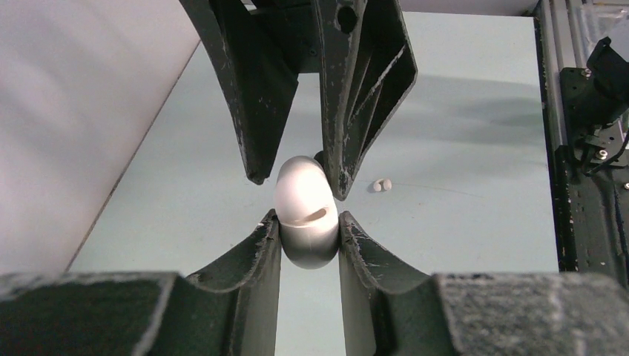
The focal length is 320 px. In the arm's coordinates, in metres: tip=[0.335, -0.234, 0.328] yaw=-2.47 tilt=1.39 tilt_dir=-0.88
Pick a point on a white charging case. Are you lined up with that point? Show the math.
White charging case: at (304, 211)
Going straight down, the gripper lands at: (313, 219)
Error right in the picture: about 0.000 m
Error up in the picture: about -0.009 m (measured parallel to the ground, though from here the point appears above the landing spot)
Picture right, in the arm's axes = (cos(yaw), sin(yaw)) = (cos(-2.47), sin(-2.47)) = (-0.783, -0.622)
Picture up, in the arm's axes = (-sin(yaw), cos(yaw)) = (0.622, -0.783)
Move = error right * picture right + error up * picture up = 0.000 * (-0.783, -0.622) + (-0.009) * (0.622, -0.783) = (-0.006, 0.007) m
Goal = tip + move = (0.335, -0.234) + (-0.006, 0.007) = (0.329, -0.227) m
Distance to move = sqrt((-0.006)^2 + 0.007^2) = 0.009 m
Lined up (within 0.02 m)? 0.009 < 0.02, so yes
